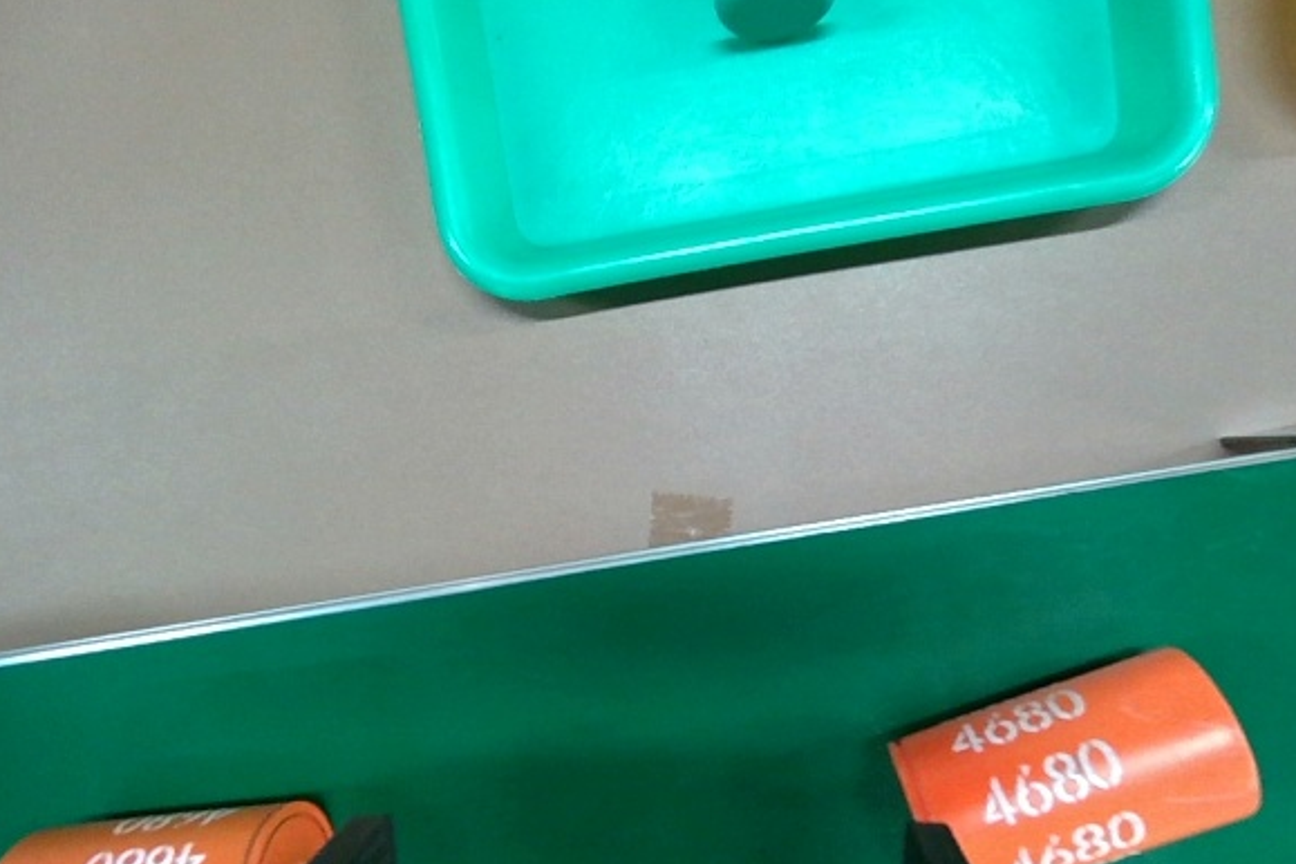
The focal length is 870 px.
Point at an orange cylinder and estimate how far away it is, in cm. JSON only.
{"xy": [1100, 768], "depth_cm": 21.7}
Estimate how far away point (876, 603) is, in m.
0.247
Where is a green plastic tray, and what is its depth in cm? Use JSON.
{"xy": [612, 144], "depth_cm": 30.4}
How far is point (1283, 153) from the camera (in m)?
0.291
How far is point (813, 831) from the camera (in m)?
0.255
